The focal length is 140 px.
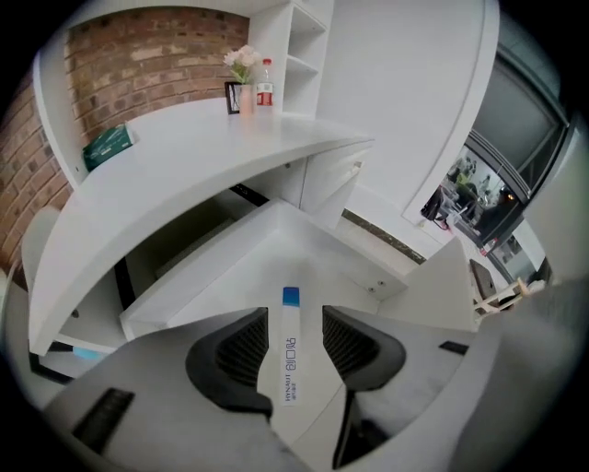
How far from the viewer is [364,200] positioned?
1.100 meters

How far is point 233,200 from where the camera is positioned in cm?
44.5

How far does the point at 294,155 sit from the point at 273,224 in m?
0.179

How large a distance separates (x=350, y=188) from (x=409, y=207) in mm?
603

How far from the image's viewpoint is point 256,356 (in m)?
0.088

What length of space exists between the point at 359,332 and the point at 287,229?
263mm

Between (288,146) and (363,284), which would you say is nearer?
(288,146)

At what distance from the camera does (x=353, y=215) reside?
1248mm

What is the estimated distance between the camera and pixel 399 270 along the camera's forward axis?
40.16 inches

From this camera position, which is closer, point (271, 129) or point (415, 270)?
point (415, 270)

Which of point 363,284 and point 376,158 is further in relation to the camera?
point 376,158

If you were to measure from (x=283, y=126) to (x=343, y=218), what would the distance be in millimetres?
1174

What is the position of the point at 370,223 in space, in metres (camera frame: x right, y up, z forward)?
(0.692, 0.106, 1.183)

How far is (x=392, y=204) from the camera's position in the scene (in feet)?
3.169

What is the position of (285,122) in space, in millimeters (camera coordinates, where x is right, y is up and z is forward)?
(-27, 320, 329)

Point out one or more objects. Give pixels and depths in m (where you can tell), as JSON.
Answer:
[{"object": "bottle", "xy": [264, 91]}, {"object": "blue cap", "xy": [291, 296]}, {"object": "green box", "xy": [109, 146]}, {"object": "open white drawer", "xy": [231, 277], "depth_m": 0.250}]

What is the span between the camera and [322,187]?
321 mm

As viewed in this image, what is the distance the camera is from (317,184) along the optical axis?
11.47 inches
